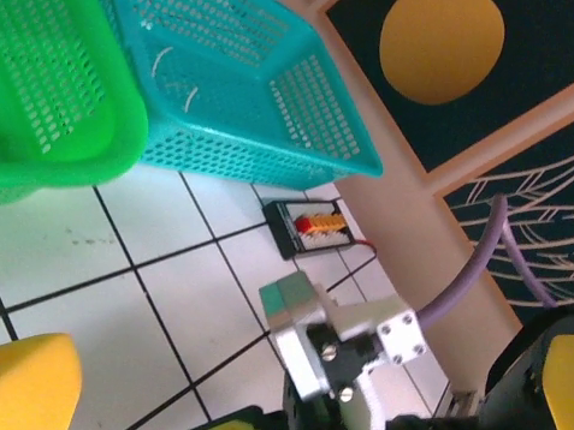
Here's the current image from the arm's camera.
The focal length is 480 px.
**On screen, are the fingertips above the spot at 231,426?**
Yes.

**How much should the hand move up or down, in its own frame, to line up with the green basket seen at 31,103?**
In gripper coordinates, the vertical correction needed to align with the green basket seen at 31,103 is 2.8 cm down.

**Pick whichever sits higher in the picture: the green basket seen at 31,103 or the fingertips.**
The green basket seen at 31,103 is higher in the picture.

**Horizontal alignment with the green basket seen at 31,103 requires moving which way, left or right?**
With respect to the fingers, the green basket seen at 31,103 is located on the left.

